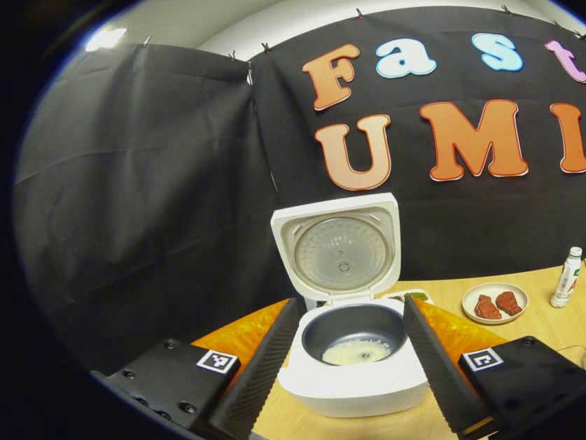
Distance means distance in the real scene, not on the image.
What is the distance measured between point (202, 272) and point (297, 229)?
1.721 ft

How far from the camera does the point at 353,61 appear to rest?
0.684 meters

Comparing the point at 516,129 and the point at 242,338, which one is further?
the point at 516,129

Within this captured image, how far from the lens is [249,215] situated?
979 mm

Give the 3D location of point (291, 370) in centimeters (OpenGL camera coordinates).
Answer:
(-2.3, -28.7, -29.8)

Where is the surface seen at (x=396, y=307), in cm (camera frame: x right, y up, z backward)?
(21.1, -21.9, -41.0)

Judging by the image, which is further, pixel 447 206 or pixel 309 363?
pixel 447 206

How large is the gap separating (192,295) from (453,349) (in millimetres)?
820

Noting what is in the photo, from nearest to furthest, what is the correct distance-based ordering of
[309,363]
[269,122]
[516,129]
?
[309,363]
[516,129]
[269,122]

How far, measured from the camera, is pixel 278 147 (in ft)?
3.523

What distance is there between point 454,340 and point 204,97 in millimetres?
1139

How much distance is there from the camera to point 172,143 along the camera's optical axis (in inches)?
27.12

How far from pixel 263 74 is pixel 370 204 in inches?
45.45

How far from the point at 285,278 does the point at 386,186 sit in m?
0.709

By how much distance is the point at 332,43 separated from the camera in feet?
2.352

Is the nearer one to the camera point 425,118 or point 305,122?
point 425,118

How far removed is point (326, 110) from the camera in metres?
0.841

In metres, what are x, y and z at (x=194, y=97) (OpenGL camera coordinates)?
(-0.475, 0.587, -0.780)

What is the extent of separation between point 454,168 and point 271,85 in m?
1.012

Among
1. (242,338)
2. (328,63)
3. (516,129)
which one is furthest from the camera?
(328,63)

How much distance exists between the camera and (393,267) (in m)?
0.419

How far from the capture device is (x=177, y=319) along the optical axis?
0.641m

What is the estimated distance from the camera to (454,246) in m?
0.642
